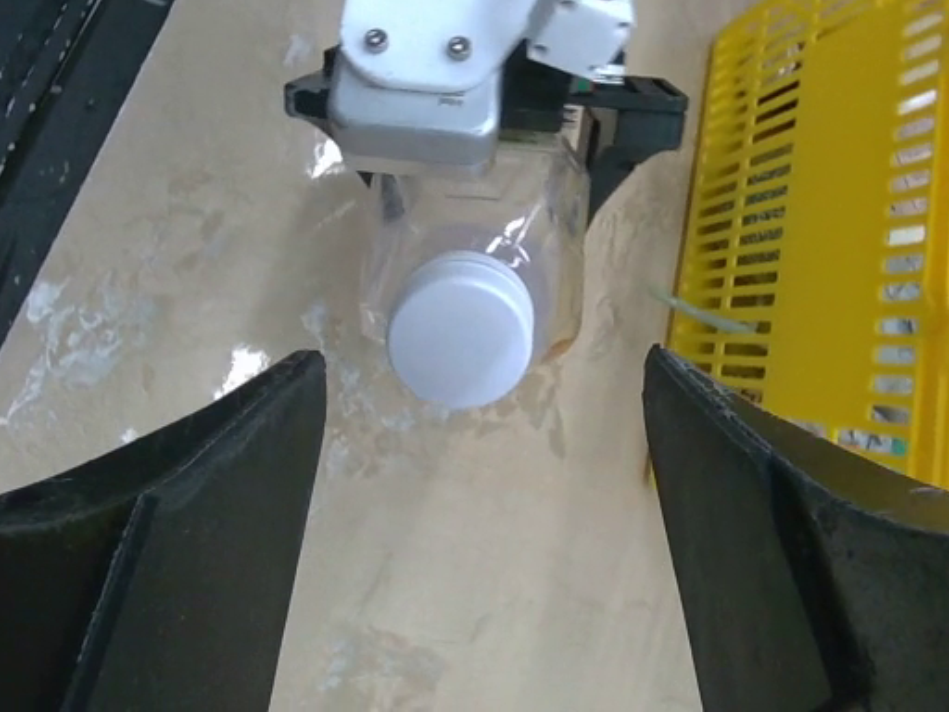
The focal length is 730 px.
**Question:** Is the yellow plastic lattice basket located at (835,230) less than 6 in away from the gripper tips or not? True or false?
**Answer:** False.

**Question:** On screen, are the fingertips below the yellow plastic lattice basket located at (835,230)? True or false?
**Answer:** True.

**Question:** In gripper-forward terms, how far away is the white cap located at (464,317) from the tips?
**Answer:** Still 3 cm.

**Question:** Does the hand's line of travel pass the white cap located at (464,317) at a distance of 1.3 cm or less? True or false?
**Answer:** False.

